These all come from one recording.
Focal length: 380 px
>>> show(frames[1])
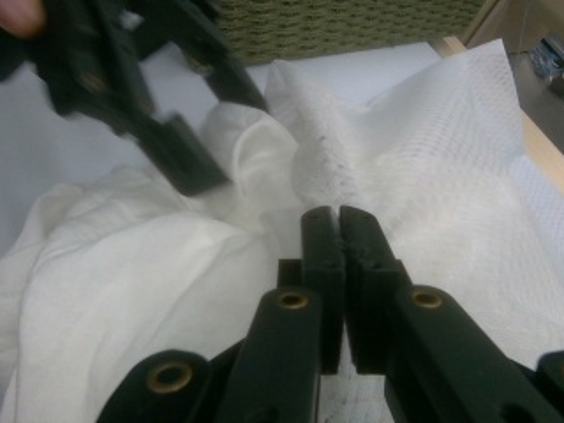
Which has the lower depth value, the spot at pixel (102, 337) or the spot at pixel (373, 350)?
It's the spot at pixel (373, 350).
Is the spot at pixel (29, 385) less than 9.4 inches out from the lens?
Yes.
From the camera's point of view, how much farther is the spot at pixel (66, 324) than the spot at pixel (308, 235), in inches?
2.7 inches farther.
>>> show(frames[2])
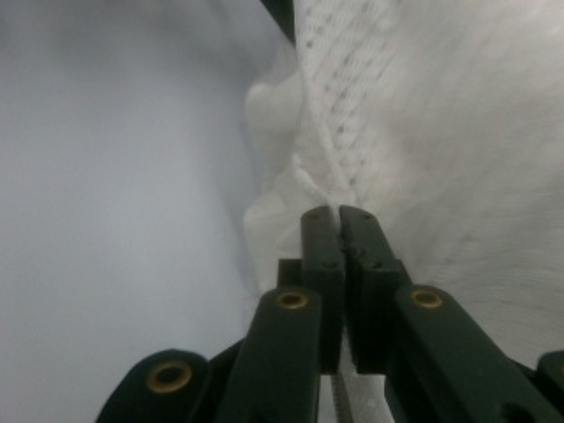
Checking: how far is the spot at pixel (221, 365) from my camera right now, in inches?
About 2.5 inches from the camera.
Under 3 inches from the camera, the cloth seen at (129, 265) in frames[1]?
No.
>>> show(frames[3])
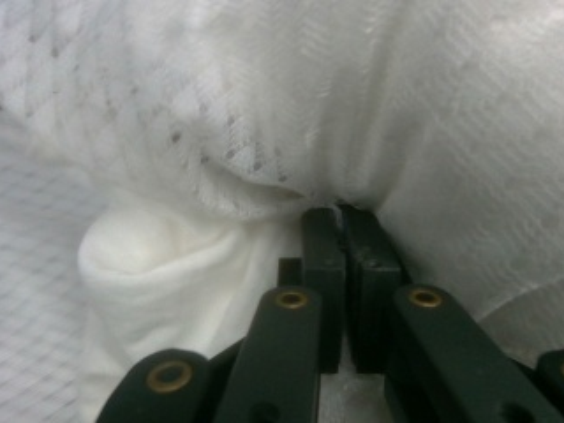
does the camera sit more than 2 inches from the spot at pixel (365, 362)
Yes.
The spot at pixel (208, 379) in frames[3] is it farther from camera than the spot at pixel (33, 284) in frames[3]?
No.
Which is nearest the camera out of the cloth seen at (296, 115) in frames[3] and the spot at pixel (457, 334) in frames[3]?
The spot at pixel (457, 334) in frames[3] is closer.
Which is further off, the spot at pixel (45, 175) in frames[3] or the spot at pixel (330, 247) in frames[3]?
Farther: the spot at pixel (45, 175) in frames[3]
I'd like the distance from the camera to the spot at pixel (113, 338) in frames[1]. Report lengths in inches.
About 6.6 inches from the camera.
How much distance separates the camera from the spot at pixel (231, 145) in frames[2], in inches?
8.7 inches from the camera.
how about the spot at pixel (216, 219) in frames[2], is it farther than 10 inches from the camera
No.
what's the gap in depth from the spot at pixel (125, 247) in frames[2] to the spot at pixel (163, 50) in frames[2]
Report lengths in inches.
Around 1.8 inches deeper.
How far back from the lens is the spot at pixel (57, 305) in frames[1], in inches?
Roughly 6.3 inches from the viewpoint.
